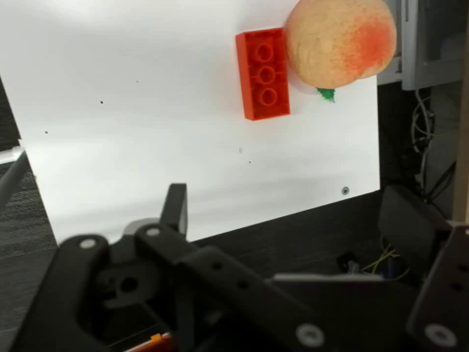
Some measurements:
What is the distance between the camera and the red block near x=266, y=74 in centimeters?
=> 27.7
The red block near x=266, y=74: how wide in centimeters?
=> 3.6
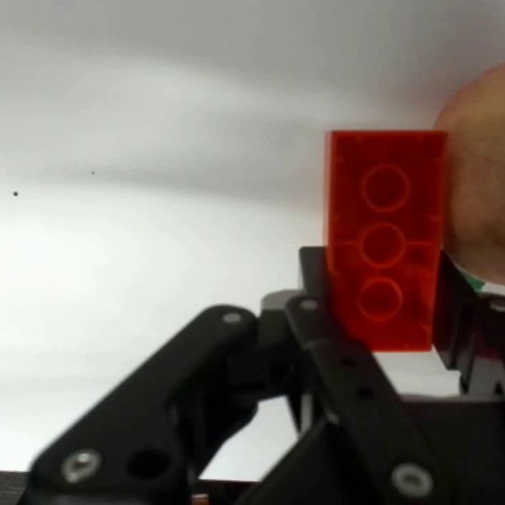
What is the distance between the camera and the red block near x=381, y=217 in centimeters?
=> 14.3
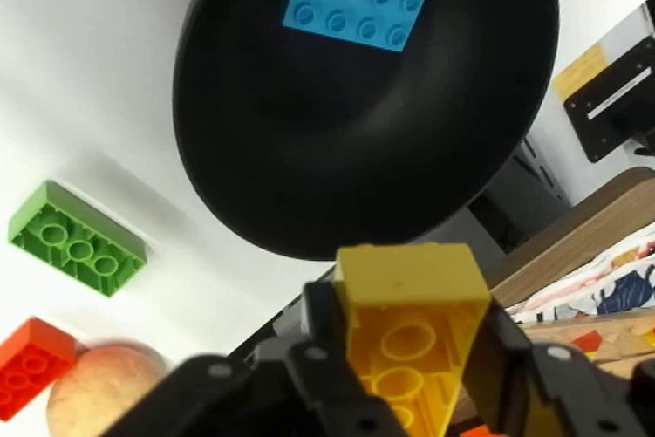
What is the distance between the camera and the yellow block near x=418, y=279 in centimeters?
=> 15.1
